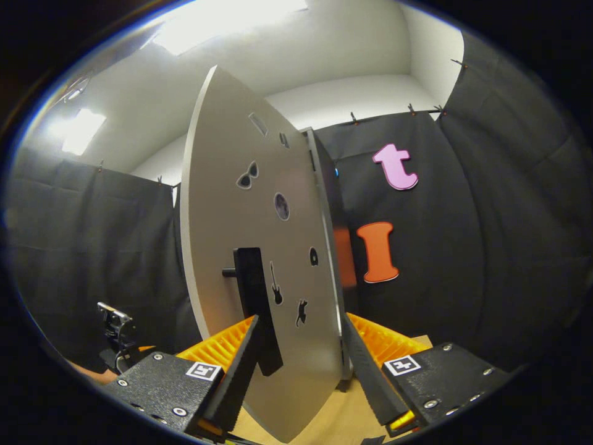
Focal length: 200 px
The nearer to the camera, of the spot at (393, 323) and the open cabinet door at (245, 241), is the open cabinet door at (245, 241).
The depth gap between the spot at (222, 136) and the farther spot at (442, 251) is 15.8 inches.
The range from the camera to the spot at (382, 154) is 27.7 inches.
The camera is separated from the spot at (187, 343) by 30.7 inches.
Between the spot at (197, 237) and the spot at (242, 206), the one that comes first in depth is the spot at (197, 237).
